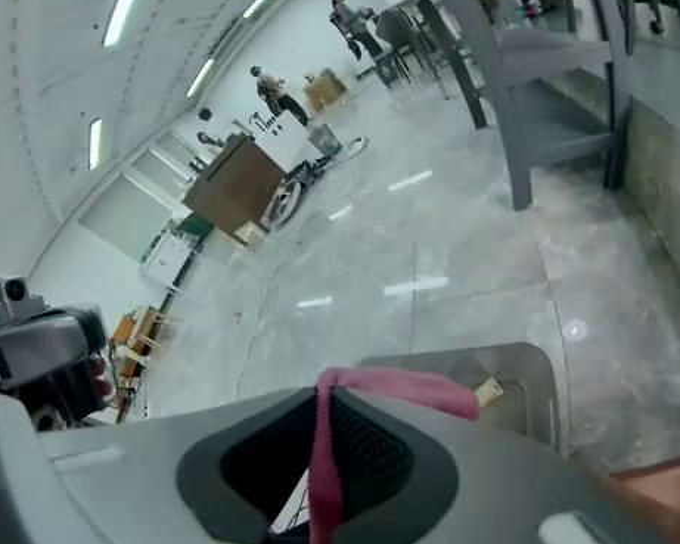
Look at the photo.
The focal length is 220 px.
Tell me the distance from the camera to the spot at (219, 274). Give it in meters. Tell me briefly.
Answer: That's 2.27 metres.
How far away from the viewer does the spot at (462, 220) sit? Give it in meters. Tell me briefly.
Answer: Maybe 0.76 metres.
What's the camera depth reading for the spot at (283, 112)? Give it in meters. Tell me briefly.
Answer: Looks like 3.13 metres.
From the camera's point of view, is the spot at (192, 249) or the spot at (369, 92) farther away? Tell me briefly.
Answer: Farther: the spot at (192, 249)
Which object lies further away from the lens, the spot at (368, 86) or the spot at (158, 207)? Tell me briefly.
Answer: The spot at (158, 207) is further away.
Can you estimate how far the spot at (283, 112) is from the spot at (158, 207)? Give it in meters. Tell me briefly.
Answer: Looks like 3.58 metres.
